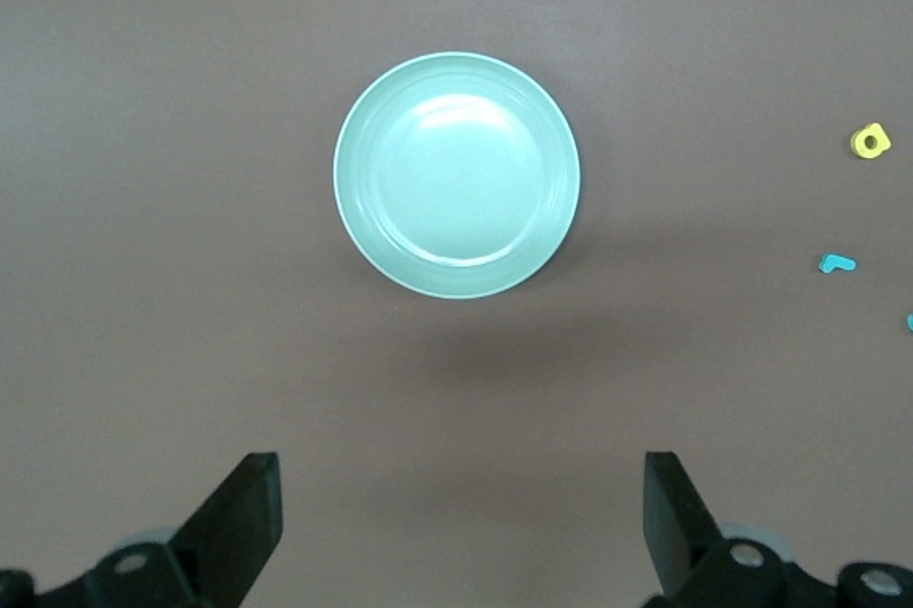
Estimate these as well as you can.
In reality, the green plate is 197 millimetres wide.
